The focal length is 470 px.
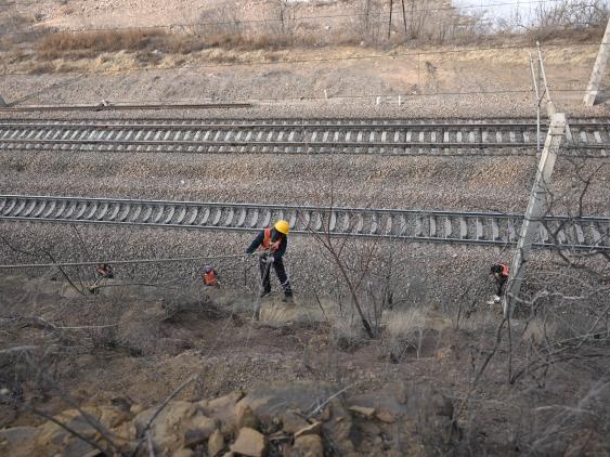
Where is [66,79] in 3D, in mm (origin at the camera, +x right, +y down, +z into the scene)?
(-10131, -6331, 19711)

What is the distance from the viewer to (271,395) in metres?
5.41

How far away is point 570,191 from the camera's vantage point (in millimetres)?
10933

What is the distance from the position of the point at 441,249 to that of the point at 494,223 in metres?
1.42

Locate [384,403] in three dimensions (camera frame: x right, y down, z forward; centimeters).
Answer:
(90, 200, 535)

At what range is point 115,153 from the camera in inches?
553

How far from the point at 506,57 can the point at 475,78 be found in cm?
217

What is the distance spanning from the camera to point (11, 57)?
2220 cm

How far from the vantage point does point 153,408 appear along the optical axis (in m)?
5.41

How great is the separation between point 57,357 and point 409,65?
15.8 m

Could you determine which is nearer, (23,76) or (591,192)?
(591,192)

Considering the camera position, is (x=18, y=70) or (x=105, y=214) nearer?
(x=105, y=214)

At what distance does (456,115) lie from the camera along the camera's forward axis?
14.0 metres

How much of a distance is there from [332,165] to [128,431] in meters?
8.83

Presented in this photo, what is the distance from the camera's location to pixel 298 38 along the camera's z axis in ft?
68.2

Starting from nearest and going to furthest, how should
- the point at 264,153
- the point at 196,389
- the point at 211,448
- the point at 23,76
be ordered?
1. the point at 211,448
2. the point at 196,389
3. the point at 264,153
4. the point at 23,76

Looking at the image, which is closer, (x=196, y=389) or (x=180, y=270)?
(x=196, y=389)

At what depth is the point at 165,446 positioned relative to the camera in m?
4.82

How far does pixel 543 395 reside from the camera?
565 centimetres

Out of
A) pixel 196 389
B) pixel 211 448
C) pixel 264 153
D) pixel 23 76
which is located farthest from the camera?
pixel 23 76

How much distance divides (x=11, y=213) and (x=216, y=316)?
705 centimetres

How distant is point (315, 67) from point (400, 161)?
8016 millimetres

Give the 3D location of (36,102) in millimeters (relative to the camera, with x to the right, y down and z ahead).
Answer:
(-10592, -4975, 18268)
